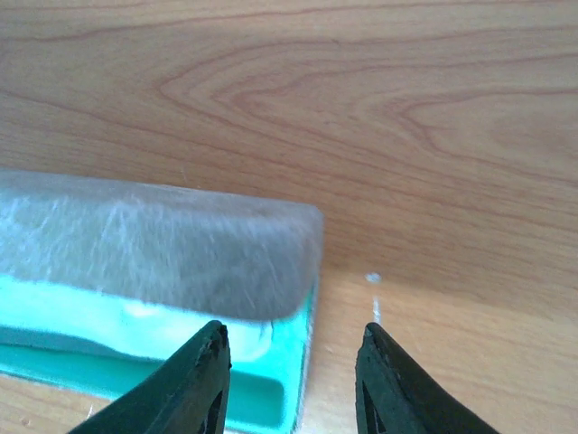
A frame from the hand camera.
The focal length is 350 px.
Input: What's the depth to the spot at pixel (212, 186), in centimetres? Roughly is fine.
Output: 14 centimetres
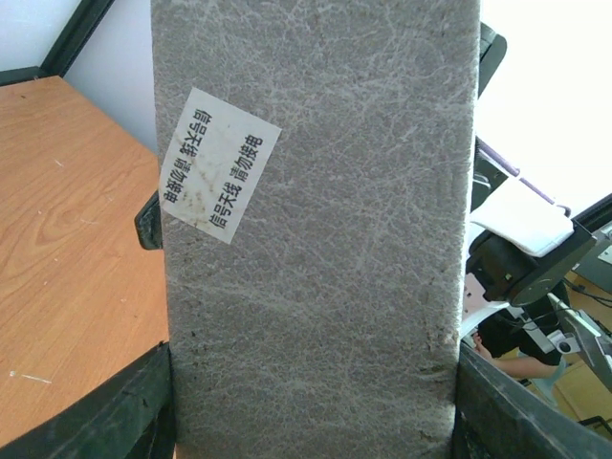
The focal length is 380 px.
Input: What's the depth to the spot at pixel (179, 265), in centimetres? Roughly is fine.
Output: 8 centimetres
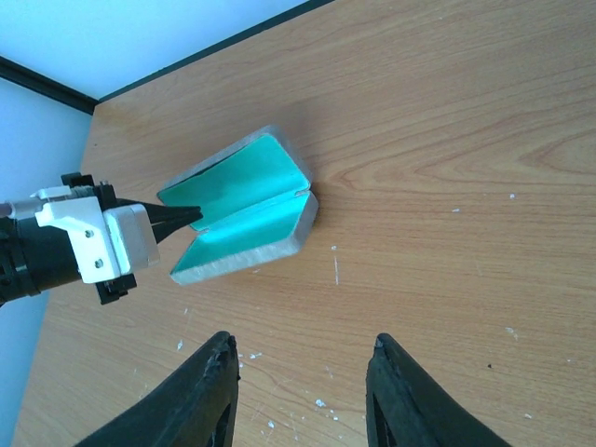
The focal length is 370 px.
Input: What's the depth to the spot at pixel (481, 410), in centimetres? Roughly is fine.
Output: 22 centimetres
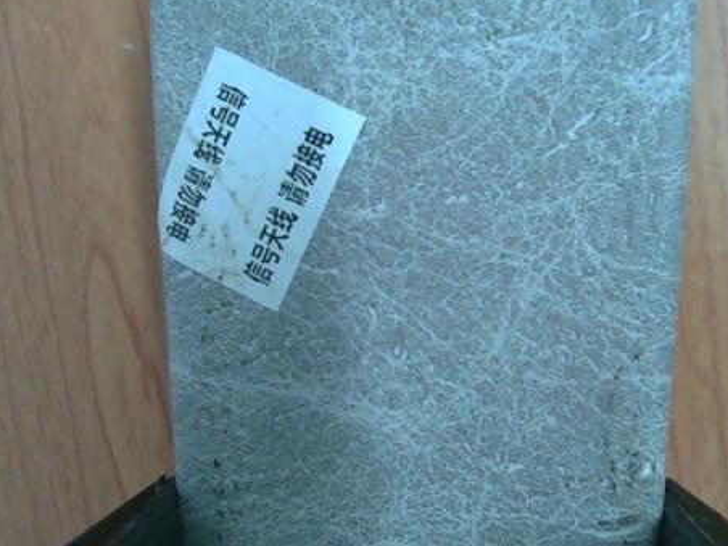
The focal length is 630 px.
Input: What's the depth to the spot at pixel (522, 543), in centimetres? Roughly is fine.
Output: 7 centimetres
